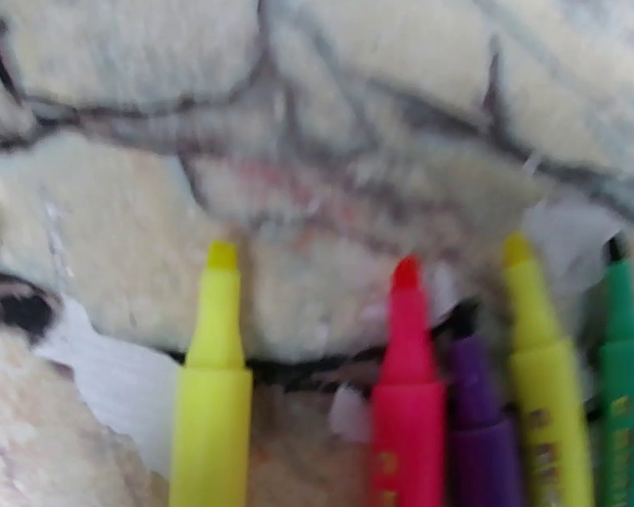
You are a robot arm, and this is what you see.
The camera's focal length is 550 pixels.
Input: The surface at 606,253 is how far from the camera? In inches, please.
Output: Maybe 4.9 in.
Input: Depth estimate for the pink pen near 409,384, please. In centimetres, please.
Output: About 10.4 cm from the camera.
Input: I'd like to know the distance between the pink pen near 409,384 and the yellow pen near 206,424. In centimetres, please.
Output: They're about 4.0 cm apart.
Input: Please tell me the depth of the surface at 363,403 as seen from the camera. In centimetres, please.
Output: It's 11.5 cm away.
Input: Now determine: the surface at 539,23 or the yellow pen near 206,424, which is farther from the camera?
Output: The surface at 539,23 is further.
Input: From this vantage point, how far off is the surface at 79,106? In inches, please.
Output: Maybe 4.6 in.
